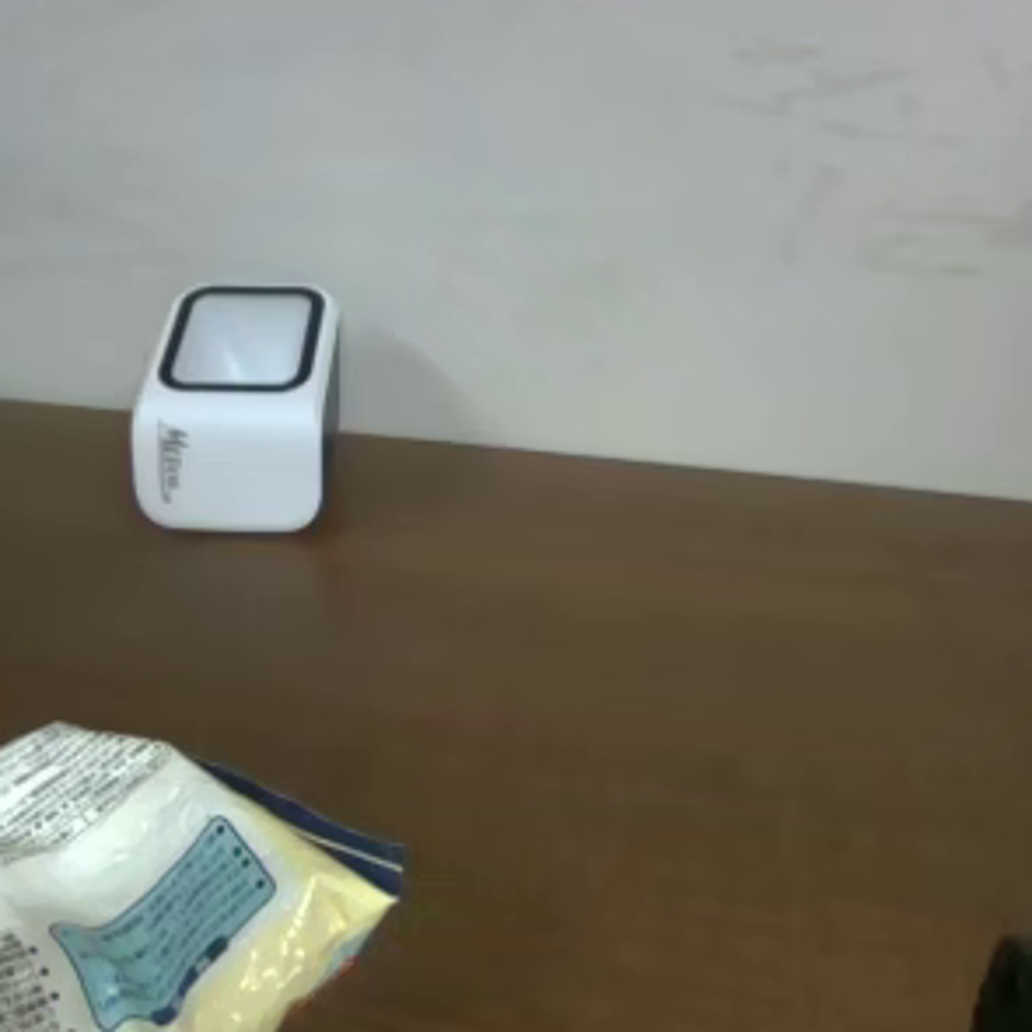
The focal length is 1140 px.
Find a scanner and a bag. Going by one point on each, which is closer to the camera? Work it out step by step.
Scanner: at (239, 404), depth ≈ 53.0 cm
Bag: at (5, 946), depth ≈ 26.9 cm
Compare the depths: 26.9 < 53.0
Closer to the camera: bag
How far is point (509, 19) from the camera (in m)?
0.544
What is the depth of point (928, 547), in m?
0.541
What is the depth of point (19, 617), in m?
0.486
